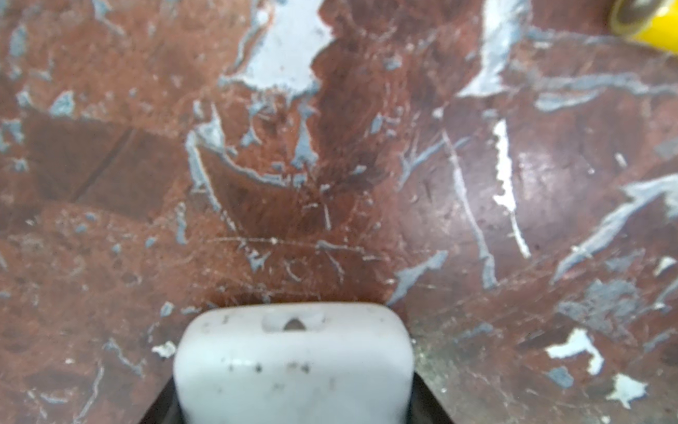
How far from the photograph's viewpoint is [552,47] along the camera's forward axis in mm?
69

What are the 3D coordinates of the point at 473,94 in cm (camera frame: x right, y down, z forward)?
(2.6, -2.2, 7.1)

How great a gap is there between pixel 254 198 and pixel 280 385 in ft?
0.125

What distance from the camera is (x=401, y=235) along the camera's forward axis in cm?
8.3

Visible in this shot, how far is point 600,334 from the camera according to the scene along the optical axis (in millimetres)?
99

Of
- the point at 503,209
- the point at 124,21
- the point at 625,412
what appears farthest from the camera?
the point at 625,412

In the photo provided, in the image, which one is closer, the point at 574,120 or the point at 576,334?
the point at 574,120

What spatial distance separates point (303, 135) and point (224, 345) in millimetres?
45

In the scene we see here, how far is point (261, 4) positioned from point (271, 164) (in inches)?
1.13

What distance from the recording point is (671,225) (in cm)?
8.7

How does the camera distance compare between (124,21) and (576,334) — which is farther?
(576,334)

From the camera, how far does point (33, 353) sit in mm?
89

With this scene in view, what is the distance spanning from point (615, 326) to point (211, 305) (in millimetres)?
103

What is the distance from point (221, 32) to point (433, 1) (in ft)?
0.129

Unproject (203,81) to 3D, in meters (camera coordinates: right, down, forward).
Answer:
(-0.027, -0.024, 0.065)

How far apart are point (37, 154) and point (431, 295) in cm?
9.5

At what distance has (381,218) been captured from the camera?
0.081 meters

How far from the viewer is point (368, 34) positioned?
6.5 cm

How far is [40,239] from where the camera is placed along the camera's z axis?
0.248ft

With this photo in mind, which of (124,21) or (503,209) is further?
(503,209)

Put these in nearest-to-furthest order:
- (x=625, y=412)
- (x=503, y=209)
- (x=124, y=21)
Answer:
(x=124, y=21) → (x=503, y=209) → (x=625, y=412)

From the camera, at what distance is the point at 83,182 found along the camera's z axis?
0.233 ft

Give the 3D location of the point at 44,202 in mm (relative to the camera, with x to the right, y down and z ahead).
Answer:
(-66, -2, 72)
